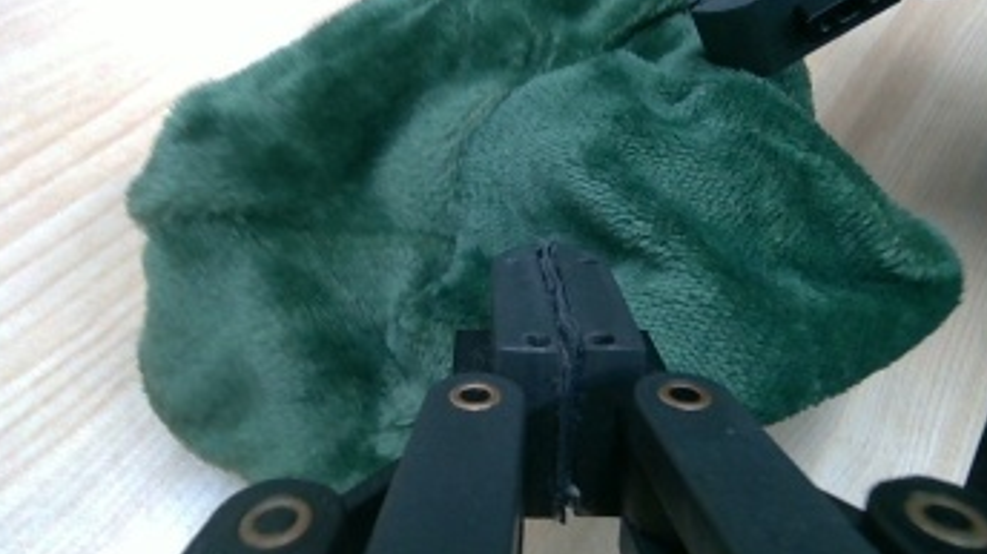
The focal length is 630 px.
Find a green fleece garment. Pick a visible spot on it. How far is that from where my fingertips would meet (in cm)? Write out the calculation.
Where the fingertips would meet: at (532, 302), depth ~ 11.4 cm
Green fleece garment: at (503, 110), depth ~ 14.2 cm
Forward = object depth - fingertip depth = 14.2 - 11.4 = 2.8 cm
Right of the fingertips ~ -0.4 cm
Down from the fingertips ~ -4.2 cm
Straight-line distance = sqrt(forward**2 + right**2 + down**2) = sqrt(2.8**2 + (-0.4)**2 + (-4.2)**2) = 5.1 cm
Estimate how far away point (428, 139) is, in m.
0.143
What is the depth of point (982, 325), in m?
0.195
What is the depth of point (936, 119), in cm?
23.8
